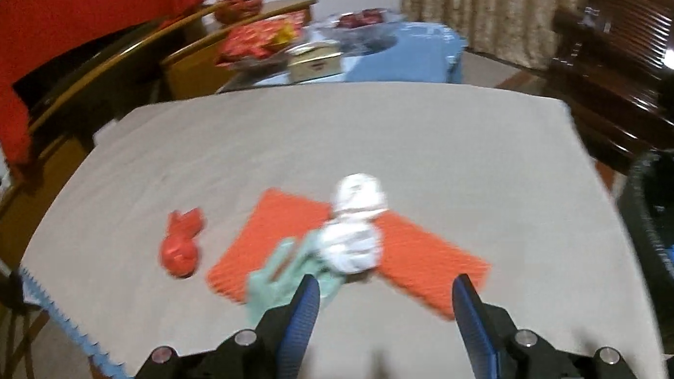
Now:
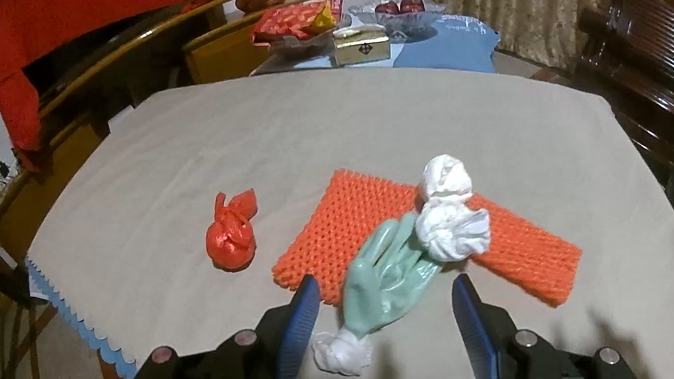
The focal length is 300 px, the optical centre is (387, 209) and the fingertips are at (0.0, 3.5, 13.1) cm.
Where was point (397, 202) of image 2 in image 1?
[313, 218]
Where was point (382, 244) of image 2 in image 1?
[281, 258]
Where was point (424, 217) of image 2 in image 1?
[322, 234]
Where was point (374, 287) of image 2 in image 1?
[270, 296]
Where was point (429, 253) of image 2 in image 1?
[328, 266]
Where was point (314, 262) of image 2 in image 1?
[238, 272]
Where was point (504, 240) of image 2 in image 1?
[407, 254]
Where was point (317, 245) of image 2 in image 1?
[242, 257]
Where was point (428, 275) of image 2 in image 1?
[329, 286]
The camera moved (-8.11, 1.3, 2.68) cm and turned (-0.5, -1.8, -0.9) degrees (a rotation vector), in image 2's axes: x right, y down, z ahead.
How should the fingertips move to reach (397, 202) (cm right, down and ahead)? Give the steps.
In image 1: (313, 218)
Lens distortion: small
Corrected for the turn = (313, 218) rotated by (0.5, 1.8, 0.9) degrees = (323, 214)
Shift in x = 323 - 397 = -74 px
Pixels from centre = 323 - 387 = -64 px
Depth = (focal length * move right - pixels from centre * move ahead) / shift = (300 * (-8.11) - (-64) * 2.68) / (-74) = (-2433 - (-171.52)) / (-74) = -2261.48 / (-74) = 30.6 cm
Right of the camera = (x - centre x) * depth / focal length = (397 - 387) * 30.6 / 300 = 1.0 cm
Down from the camera = (y - centre y) * depth / focal length = (202 - 209) * 30.6 / 300 = -0.7 cm
Offset = (right, down, depth) - fingertips = (1.0, -0.7, 30.6) - (0.0, 3.5, 13.1) = (1.0, -4.2, 17.5) cm
Between the fingers? no
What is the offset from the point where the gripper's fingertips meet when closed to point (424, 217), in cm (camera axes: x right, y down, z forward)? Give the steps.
In image 1: (322, 234)
Lens distortion: small
Corrected for the turn = (322, 234) rotated by (0.5, 1.8, 0.9) degrees = (331, 230)
Shift in x = 331 - 424 = -93 px
Pixels from centre = 331 - 387 = -56 px
Depth = (focal length * move right - pixels from centre * move ahead) / shift = (300 * (-8.11) - (-56) * 2.68) / (-93) = (-2433 - (-150.08)) / (-93) = -2282.92 / (-93) = 24.5 cm
Right of the camera = (x - centre x) * depth / focal length = (424 - 387) * 24.5 / 300 = 3.0 cm
Down from the camera = (y - centre y) * depth / focal length = (217 - 209) * 24.5 / 300 = 0.7 cm
Offset = (right, down, depth) - fingertips = (3.0, 0.7, 24.5) - (0.0, 3.5, 13.1) = (3.0, -2.8, 11.4) cm
Between the fingers? no
